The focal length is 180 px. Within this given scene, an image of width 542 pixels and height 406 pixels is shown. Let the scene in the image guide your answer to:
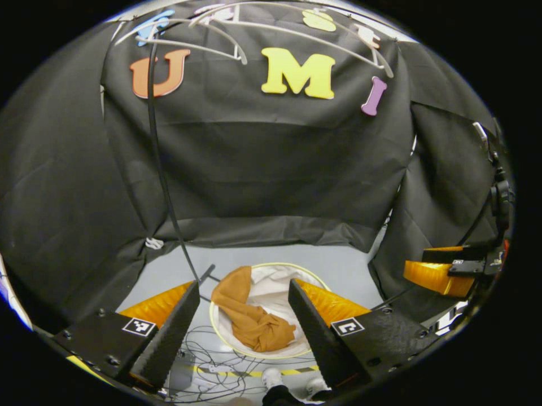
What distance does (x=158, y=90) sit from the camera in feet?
1.620

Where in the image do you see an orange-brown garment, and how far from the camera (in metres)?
(252, 326), 0.474 metres

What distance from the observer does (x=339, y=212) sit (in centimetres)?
117.3

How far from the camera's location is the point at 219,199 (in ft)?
3.227

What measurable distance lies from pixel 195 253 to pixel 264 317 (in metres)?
0.698

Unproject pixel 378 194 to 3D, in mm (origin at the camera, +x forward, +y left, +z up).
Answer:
(1015, -696, 63)

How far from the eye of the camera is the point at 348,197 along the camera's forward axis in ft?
3.530

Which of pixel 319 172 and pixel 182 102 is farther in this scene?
pixel 319 172

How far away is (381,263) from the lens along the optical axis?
3.535 feet

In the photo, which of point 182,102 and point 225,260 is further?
point 225,260

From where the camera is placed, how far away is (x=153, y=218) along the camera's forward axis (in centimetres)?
89.9

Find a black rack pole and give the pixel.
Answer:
(160,170)

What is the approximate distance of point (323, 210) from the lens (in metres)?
1.166

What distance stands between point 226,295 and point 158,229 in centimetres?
77.5

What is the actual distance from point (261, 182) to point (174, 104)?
616 mm

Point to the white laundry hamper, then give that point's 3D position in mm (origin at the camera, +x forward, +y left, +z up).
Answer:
(278, 282), at (609, -36, -331)

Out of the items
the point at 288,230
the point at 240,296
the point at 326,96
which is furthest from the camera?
the point at 288,230

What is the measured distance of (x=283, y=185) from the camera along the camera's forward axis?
0.980m

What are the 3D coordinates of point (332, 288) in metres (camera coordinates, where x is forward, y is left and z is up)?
(0.982, -0.412, -0.610)

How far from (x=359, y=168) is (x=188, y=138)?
2.985ft

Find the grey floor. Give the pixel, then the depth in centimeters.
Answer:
[337,268], 111.7 centimeters
